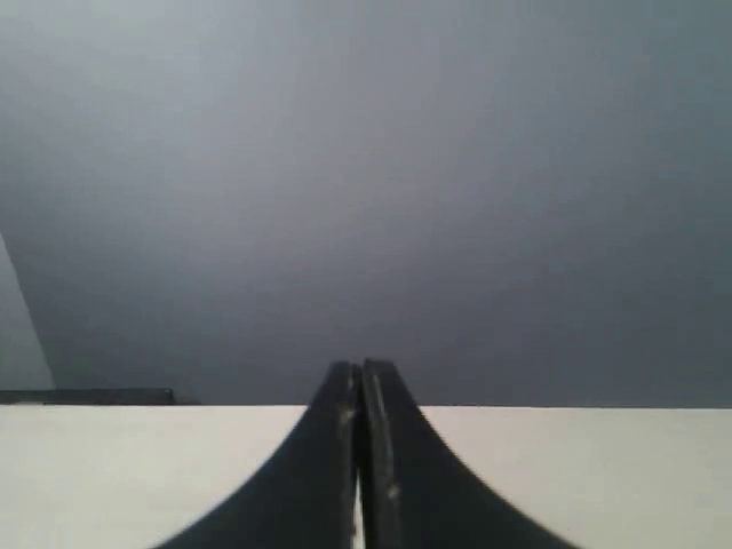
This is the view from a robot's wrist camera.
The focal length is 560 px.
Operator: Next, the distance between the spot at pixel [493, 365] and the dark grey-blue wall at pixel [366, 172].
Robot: 36.6 cm
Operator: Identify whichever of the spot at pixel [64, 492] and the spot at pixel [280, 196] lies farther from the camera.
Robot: the spot at pixel [280, 196]
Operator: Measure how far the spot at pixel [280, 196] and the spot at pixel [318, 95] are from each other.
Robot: 16.0 cm
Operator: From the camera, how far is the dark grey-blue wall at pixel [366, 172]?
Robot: 80.7 cm
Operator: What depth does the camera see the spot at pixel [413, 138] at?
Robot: 78.0 cm
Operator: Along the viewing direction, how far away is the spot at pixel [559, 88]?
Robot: 72.7 cm
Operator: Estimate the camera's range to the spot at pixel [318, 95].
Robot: 77.6 cm
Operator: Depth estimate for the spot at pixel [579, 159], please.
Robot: 75.5 cm
